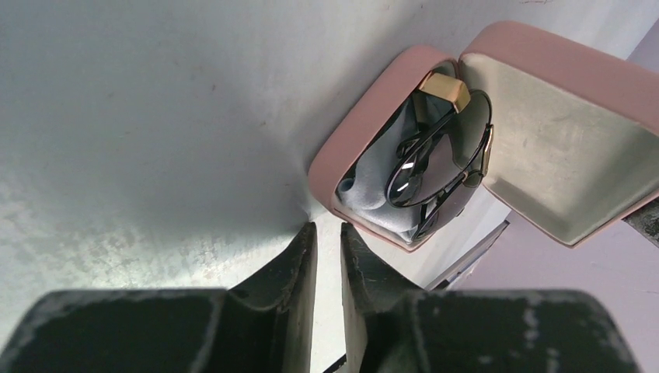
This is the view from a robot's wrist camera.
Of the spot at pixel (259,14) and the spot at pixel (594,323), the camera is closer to the spot at pixel (594,323).
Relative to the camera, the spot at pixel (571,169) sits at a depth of 145 millimeters.
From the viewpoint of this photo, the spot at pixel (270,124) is 95 millimeters away.
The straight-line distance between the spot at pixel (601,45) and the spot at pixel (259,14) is 347 millimeters.
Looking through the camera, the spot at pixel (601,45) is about 292 millimeters away.
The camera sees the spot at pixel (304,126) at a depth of 105 millimeters.
